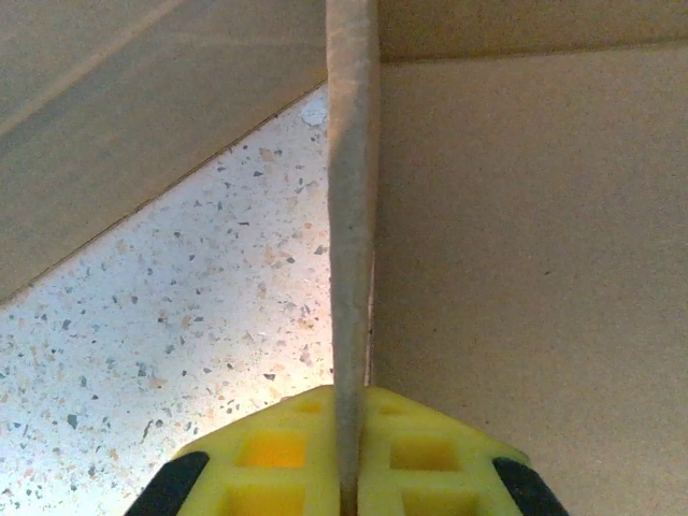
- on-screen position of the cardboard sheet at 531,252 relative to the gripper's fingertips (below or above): above
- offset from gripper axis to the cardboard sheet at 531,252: 4.3 cm to the right and 2.8 cm up
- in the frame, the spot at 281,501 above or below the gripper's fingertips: below
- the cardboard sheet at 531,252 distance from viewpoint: 10.0 cm
